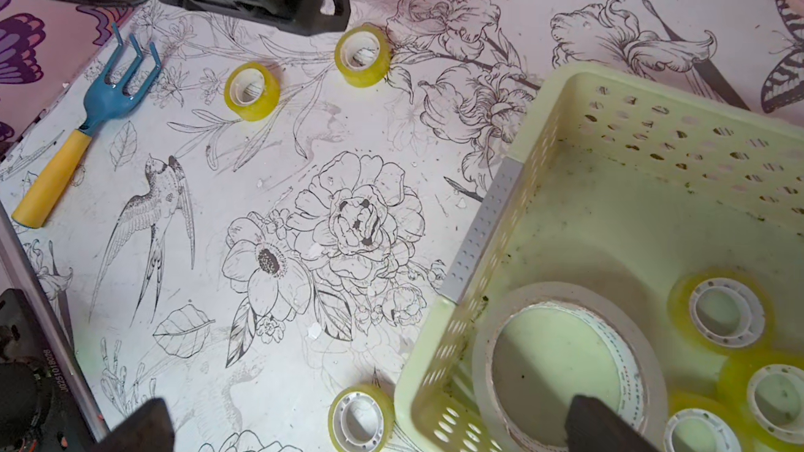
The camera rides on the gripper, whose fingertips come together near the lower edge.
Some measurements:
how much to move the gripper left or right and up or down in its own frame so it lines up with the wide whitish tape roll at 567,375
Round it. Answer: Shift 0.12 meters to the right and 0.13 meters down.
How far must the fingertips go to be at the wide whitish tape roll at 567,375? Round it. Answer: Distance is 0.22 meters.
